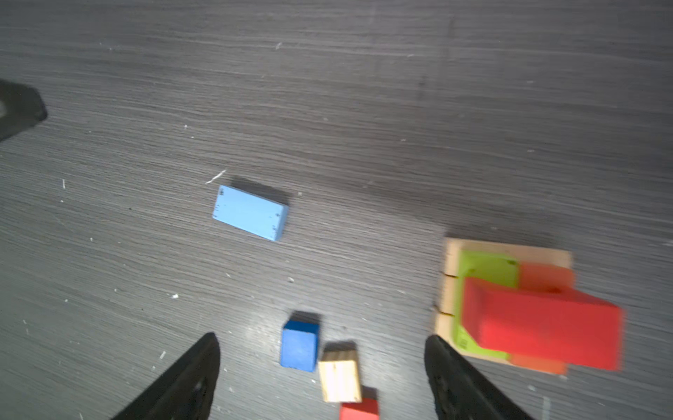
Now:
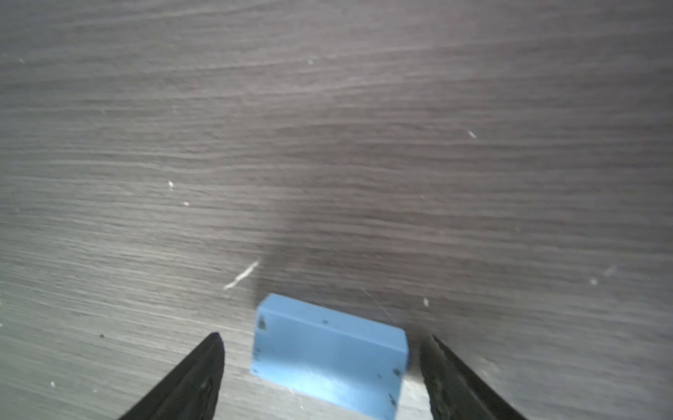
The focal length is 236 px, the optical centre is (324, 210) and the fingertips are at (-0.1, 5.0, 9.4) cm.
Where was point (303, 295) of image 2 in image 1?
[245, 188]
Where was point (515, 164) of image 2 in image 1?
[340, 133]
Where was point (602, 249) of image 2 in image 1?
[368, 173]
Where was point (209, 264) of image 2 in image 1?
[199, 169]
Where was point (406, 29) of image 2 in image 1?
[303, 69]
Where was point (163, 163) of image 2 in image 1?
[183, 114]
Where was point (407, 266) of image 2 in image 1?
[293, 176]
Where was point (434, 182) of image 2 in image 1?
[308, 138]
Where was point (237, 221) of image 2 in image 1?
[217, 148]
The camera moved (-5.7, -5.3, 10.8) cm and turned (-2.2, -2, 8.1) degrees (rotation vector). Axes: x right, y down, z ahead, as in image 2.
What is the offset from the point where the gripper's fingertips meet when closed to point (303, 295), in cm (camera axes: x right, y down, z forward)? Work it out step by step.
Match in image 1: (245, 188)
Lens distortion: small
Without the rotation = (245, 188) rotated by (2.2, 2, -8.1) degrees = (251, 190)
Shift in y = 190 - 295 = -105 px
Pixels from centre = 190 - 210 = -20 px
Depth = (focal length × move down - pixels from centre × move ahead) / shift = (236 × (-5.3) - (-20) × 10.8) / (-105) = (-1250.8 - (-216)) / (-105) = -1034.8 / (-105) = 9.9 cm
Right of the camera ≈ -0.9 cm
Down from the camera ≈ 3.3 cm
From the fingertips = (right, down, depth) - fingertips = (-0.9, 3.3, 9.9) - (-0.1, 5.0, 9.4) = (-0.8, -1.7, 0.5) cm
Is that point where the fingertips would close? maybe
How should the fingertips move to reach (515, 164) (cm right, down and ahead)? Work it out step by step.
Match in image 1: (340, 133)
Lens distortion: small
Without the rotation = (340, 133) rotated by (2.2, 2, -8.1) degrees = (337, 121)
Shift in x = 337 - 515 = -178 px
Pixels from centre = 337 - 324 = 13 px
Depth = (focal length × move right - pixels from centre × move ahead) / shift = (236 × (-5.7) - 13 × 10.8) / (-178) = (-1345.2 - 140.4) / (-178) = -1485.6 / (-178) = 8.3 cm
Right of the camera = (x - centre x) × depth / focal length = (515 - 324) × 8.3 / 236 = 6.7 cm
Down from the camera = (y - centre y) × depth / focal length = (164 - 210) × 8.3 / 236 = -1.6 cm
From the fingertips = (right, down, depth) - fingertips = (6.7, -1.6, 8.3) - (-0.1, 5.0, 9.4) = (6.8, -6.6, -1.1) cm
Is that point where the fingertips would close? no
